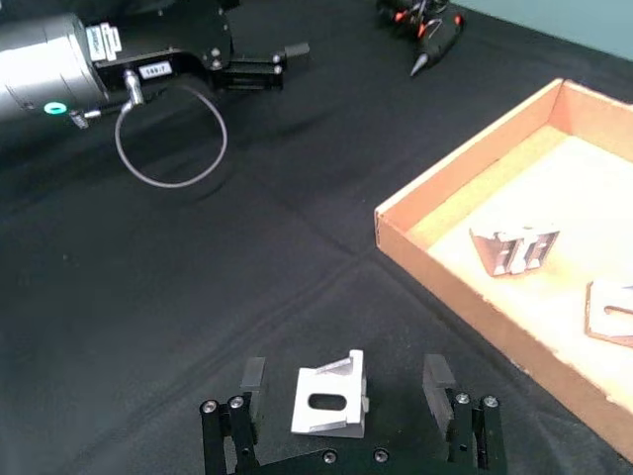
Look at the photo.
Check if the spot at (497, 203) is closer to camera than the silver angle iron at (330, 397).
Nope.
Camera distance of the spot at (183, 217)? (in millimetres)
Approx. 325 millimetres.
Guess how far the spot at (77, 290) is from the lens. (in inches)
Approx. 11.6 inches.
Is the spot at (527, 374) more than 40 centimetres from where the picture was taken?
Nope.
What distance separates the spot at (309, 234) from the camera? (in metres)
Approx. 0.297 metres.
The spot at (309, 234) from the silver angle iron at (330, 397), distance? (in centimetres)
Approx. 12.2 centimetres.
